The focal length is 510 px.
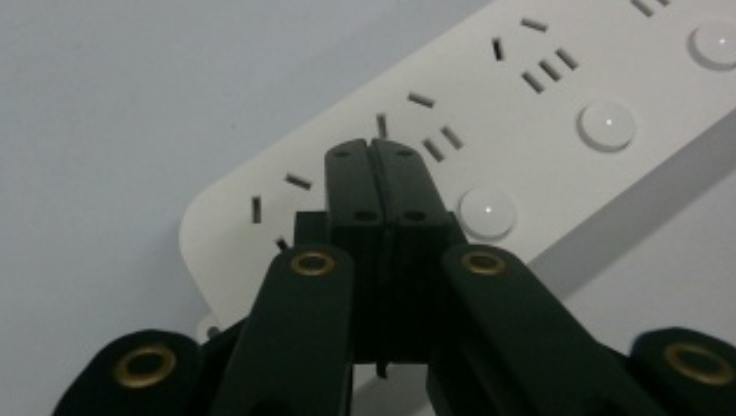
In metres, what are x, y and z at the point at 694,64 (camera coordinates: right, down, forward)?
(0.092, -0.040, 0.149)

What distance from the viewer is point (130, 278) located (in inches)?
6.32

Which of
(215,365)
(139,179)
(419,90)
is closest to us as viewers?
(215,365)

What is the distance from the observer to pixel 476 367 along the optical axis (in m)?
0.063

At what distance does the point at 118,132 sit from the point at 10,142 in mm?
41

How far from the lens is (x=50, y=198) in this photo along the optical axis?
17.0 cm

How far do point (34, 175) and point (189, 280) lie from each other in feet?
0.237

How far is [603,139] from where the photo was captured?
0.458ft

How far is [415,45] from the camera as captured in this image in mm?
188

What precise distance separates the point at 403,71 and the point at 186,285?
0.310ft

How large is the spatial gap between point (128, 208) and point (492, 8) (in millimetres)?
134

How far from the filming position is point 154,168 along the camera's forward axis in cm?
17.3

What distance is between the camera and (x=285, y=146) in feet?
0.467

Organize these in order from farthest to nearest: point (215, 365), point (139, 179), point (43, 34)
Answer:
point (43, 34)
point (139, 179)
point (215, 365)

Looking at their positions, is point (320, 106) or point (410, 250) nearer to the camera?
point (410, 250)

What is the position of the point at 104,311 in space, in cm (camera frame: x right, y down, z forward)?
(-8.4, 3.3, 15.7)

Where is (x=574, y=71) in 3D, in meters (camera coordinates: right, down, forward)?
(0.058, -0.039, 0.149)

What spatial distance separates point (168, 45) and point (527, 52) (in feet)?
0.427

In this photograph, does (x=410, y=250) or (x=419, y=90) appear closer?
(x=410, y=250)

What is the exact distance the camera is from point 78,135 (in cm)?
17.8

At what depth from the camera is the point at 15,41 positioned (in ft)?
0.629
